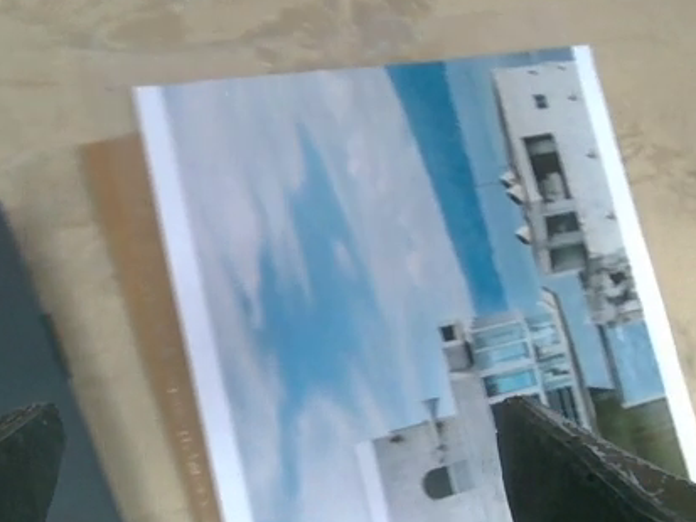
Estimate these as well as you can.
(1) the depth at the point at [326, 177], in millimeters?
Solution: 411 mm
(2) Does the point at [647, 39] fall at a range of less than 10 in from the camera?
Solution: Nope
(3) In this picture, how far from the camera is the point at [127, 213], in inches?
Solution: 14.6 in
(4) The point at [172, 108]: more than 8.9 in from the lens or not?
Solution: Yep
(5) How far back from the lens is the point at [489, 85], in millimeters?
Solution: 463 mm
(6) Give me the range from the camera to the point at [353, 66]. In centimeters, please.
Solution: 43.8 cm
